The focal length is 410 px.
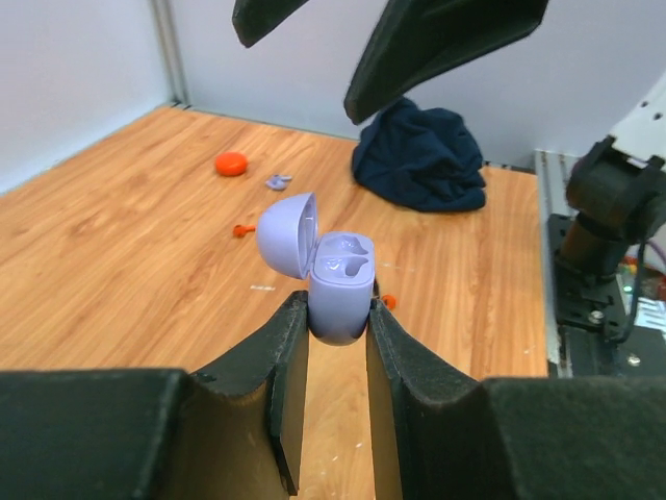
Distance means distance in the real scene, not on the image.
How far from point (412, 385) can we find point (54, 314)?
0.448 metres

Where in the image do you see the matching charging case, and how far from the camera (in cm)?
(335, 273), 12.3 cm

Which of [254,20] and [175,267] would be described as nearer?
[254,20]

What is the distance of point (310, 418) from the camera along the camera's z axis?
33.3 cm

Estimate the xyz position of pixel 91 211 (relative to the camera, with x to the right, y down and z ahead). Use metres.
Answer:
(-0.329, -0.055, 0.533)

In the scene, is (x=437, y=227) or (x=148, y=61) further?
(x=148, y=61)

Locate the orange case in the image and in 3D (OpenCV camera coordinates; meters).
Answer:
[231, 164], at (-0.161, -0.134, 0.606)

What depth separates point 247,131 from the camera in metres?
0.729

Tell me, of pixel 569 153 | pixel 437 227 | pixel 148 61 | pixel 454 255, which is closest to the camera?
pixel 454 255

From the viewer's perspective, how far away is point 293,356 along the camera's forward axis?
0.096m

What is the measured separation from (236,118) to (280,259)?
77.1 centimetres

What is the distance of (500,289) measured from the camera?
17.90 inches

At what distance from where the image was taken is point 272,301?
428 millimetres

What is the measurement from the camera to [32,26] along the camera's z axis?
0.571m

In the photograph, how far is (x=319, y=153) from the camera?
0.677 m

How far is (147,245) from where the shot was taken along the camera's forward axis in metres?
0.486

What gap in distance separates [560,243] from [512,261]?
0.075 m

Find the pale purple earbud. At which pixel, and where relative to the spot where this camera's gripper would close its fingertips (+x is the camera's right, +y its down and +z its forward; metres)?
[277, 181], offset (-0.090, -0.124, 0.447)

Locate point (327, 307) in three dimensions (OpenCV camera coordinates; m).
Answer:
(-0.004, 0.016, 0.122)

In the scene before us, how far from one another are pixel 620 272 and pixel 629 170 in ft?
0.509
